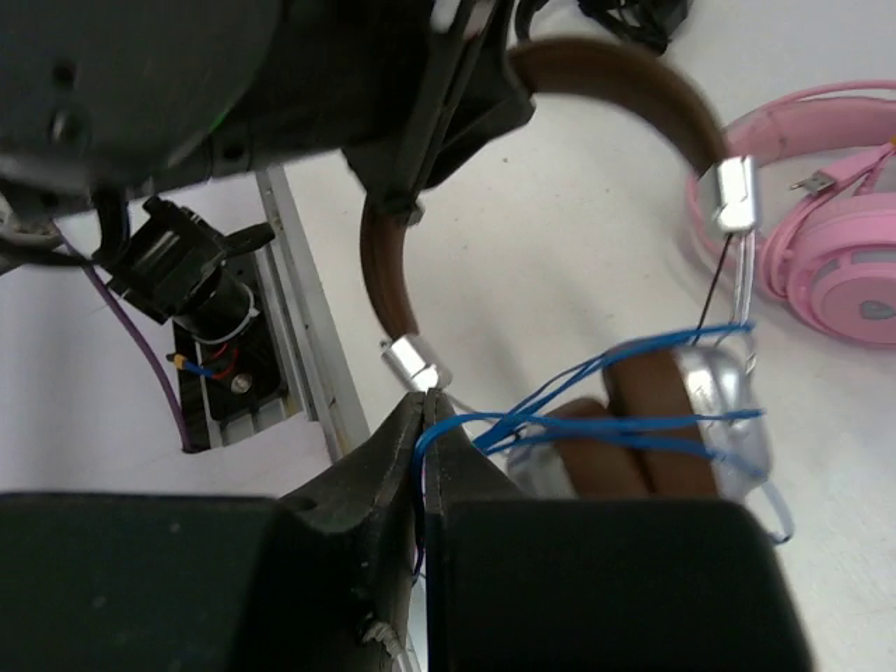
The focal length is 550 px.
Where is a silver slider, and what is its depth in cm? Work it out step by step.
Position in the image: (409, 356)
Edges: (397, 378), (432, 350)
Span in pixels = √((432 - 397)² + (378 - 350)²) = 45 px
Real span ≈ 1.9 cm
Depth = focal length × real span / span in pixels = 550 × 1.9 / 45 = 23.2 cm
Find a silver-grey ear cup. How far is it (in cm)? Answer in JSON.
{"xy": [714, 377], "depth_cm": 19.9}
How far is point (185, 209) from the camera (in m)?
0.404
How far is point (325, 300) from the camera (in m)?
0.504
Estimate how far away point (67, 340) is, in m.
0.575
